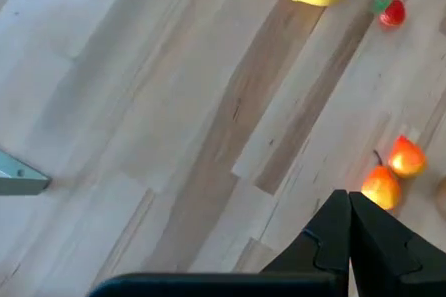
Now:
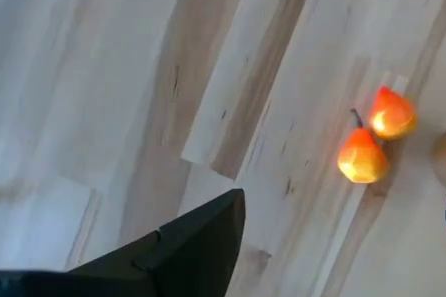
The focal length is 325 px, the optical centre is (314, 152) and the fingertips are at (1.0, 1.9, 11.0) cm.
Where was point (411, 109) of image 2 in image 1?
[422, 155]
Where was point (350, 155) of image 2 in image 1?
[373, 184]
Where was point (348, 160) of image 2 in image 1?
[372, 188]
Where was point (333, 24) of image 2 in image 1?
[367, 84]
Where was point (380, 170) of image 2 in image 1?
[396, 199]
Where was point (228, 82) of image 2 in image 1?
[279, 117]
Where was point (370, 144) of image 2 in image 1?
[388, 178]
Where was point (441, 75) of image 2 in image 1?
[445, 133]
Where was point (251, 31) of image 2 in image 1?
[303, 79]
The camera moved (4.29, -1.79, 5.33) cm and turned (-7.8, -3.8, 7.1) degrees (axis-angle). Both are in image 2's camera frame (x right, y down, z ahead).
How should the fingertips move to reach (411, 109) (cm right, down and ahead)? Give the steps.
Same point in image 1: (422, 155)
Lens distortion: small
Without the rotation = (422, 155) rotated by (7.8, 3.8, -7.1) degrees = (445, 95)
Parallax in x = 445 - 411 = 34 px
Pixels from centre = 445 - 314 = 131 px
Depth = (focal length * move right - pixels from centre * move ahead) / parallax = (325 * 4.29 - 131 * 5.33) / 34 = (1394.25 - 698.23) / 34 = 696.02 / 34 = 20.5 cm
Right of the camera = (x - centre x) * depth / focal length = (411 - 314) * 20.5 / 325 = 6.1 cm
Down from the camera = (y - centre y) * depth / focal length = (109 - 152) * 20.5 / 325 = -2.7 cm
Offset = (right, down, depth) - fingertips = (6.1, -2.7, 20.5) - (1.0, 1.9, 11.0) = (5.1, -4.6, 9.5) cm
Would the fingertips close on that exact spot? no
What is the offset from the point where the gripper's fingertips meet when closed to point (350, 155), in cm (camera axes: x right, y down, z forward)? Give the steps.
Same point in image 1: (373, 184)
Lens distortion: small
Without the rotation = (373, 184) rotated by (7.8, 3.8, -7.1) degrees = (396, 131)
Parallax in x = 396 - 350 = 46 px
Pixels from centre = 396 - 314 = 82 px
Depth = (focal length * move right - pixels from centre * move ahead) / parallax = (325 * 4.29 - 82 * 5.33) / 46 = (1394.25 - 437.06) / 46 = 957.19 / 46 = 20.8 cm
Right of the camera = (x - centre x) * depth / focal length = (350 - 314) * 20.8 / 325 = 2.3 cm
Down from the camera = (y - centre y) * depth / focal length = (155 - 152) * 20.8 / 325 = 0.2 cm
Offset = (right, down, depth) - fingertips = (2.3, 0.2, 20.8) - (1.0, 1.9, 11.0) = (1.3, -1.7, 9.8) cm
Would the fingertips close on that exact spot? no
